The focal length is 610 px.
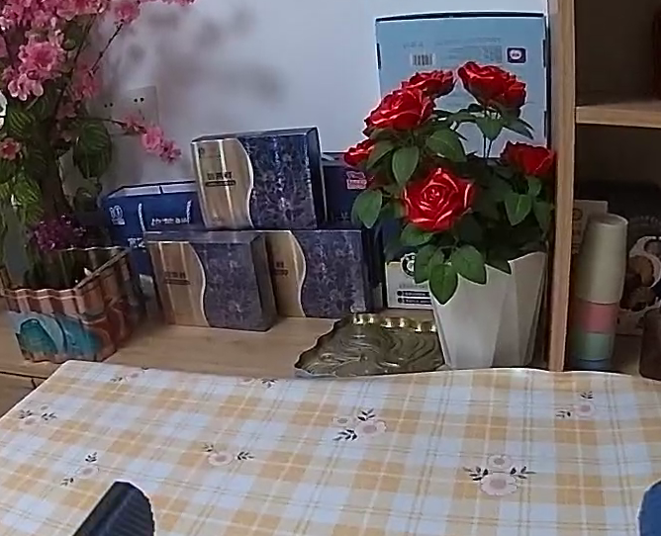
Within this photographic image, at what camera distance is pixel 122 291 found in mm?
1075

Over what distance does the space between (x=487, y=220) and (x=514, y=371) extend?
0.664 ft

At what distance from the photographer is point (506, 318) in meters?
0.767

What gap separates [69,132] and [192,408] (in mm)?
689

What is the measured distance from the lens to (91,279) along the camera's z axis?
98.6 centimetres

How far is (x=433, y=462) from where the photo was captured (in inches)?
24.68

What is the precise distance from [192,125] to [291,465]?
787 mm

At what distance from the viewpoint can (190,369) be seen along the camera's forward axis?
946 millimetres

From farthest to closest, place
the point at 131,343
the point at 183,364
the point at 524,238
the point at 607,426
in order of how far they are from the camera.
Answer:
the point at 131,343, the point at 183,364, the point at 524,238, the point at 607,426

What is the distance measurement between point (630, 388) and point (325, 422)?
1.283ft

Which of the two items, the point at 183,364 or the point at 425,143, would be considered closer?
the point at 425,143

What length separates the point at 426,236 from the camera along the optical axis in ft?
2.348

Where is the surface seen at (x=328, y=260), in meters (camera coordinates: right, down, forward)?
(-0.004, -0.013, 1.023)

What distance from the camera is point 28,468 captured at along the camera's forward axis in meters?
0.671

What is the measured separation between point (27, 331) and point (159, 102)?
0.529m

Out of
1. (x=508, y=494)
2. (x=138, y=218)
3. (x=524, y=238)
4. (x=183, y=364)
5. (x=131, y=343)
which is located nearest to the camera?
(x=508, y=494)

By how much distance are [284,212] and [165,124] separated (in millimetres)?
399

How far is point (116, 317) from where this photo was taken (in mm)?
1051

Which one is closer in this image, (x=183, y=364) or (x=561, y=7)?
(x=561, y=7)

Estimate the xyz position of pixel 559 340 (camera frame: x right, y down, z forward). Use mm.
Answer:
(284, 88, 718)

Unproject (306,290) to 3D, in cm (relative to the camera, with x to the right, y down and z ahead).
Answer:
(-4.2, 3.8, 105.9)

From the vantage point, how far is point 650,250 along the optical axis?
2.750 feet

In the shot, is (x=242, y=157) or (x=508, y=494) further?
(x=242, y=157)
